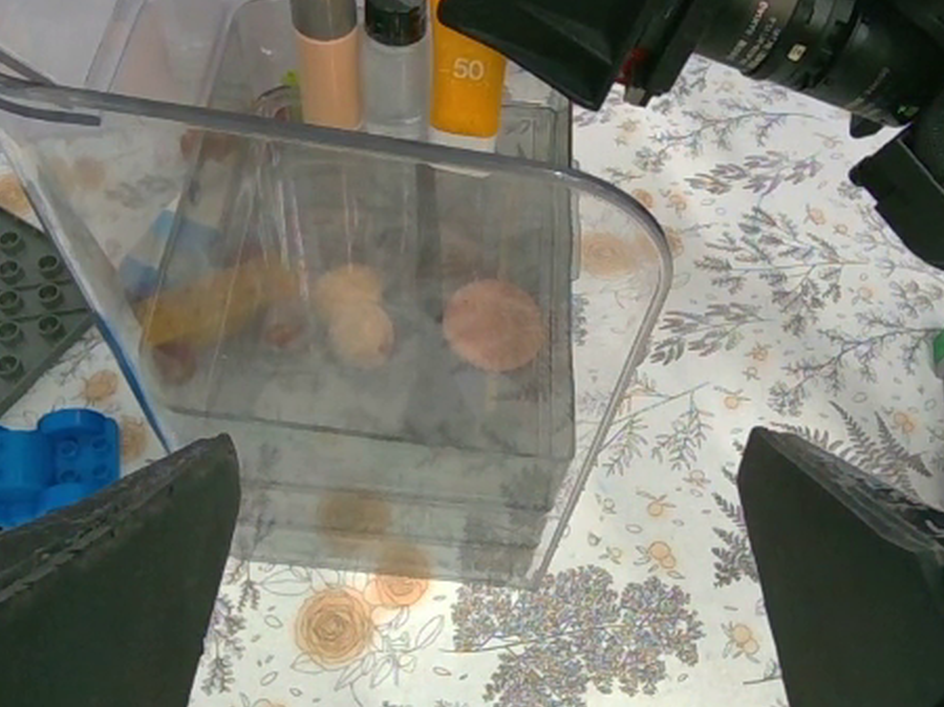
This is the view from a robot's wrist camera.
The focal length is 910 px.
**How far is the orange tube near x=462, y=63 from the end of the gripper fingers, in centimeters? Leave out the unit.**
30.6

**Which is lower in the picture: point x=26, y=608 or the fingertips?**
point x=26, y=608

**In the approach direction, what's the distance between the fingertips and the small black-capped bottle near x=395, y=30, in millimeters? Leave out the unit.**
298

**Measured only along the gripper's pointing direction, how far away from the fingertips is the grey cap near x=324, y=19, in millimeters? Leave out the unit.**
296

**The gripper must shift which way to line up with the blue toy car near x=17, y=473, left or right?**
left

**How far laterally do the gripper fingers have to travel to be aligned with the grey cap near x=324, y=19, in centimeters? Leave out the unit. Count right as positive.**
-8.0

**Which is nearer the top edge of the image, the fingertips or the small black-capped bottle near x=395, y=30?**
the small black-capped bottle near x=395, y=30

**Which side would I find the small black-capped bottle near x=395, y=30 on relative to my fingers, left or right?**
left

